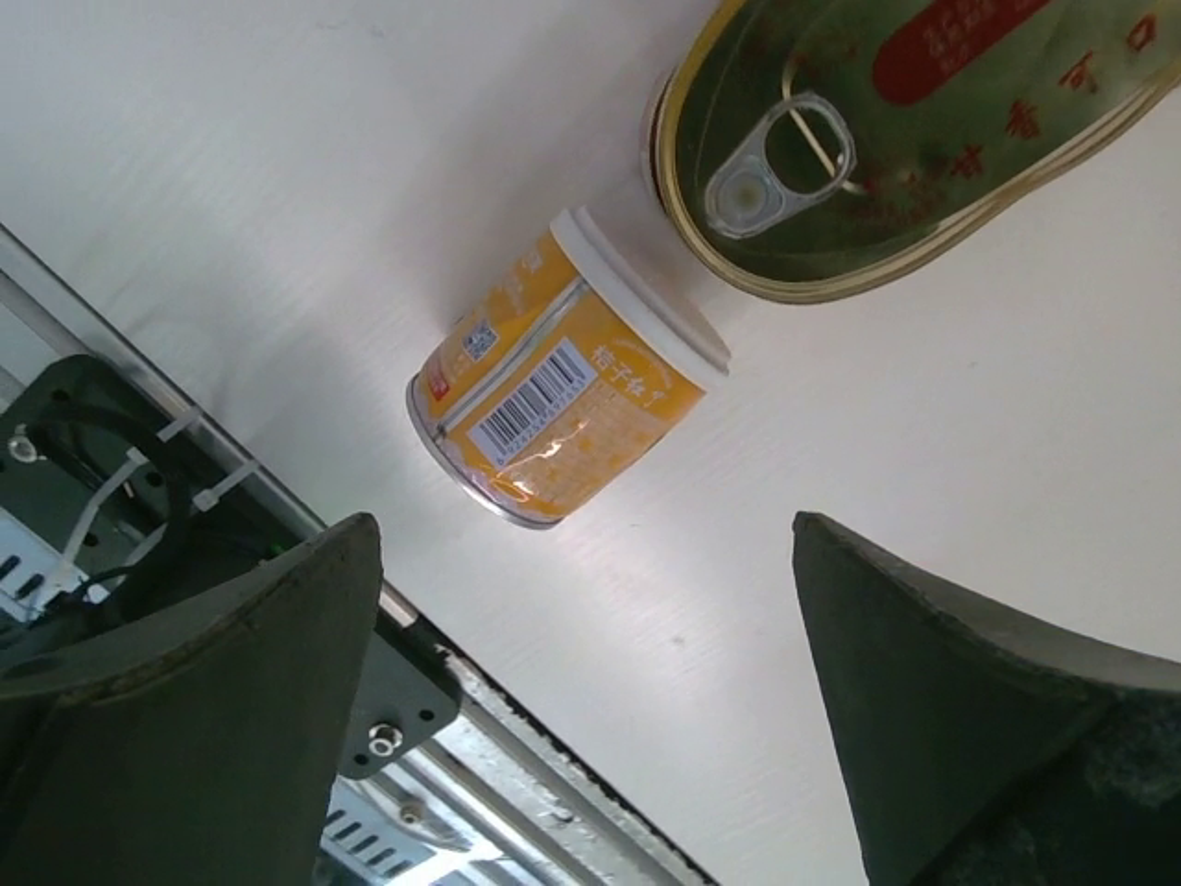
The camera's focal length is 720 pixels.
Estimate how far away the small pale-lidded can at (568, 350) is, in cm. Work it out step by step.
Real size ≈ 6.1 cm
Edges: (503, 281), (655, 442)
Size in pixels = √((655 - 503)² + (442 - 281)²) = 221 px
Distance from the camera = focal length × real size / size in pixels = 720 × 6.1 / 221 = 19.9 cm
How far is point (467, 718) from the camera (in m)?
0.31
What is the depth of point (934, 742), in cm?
8.9
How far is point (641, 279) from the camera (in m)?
0.18
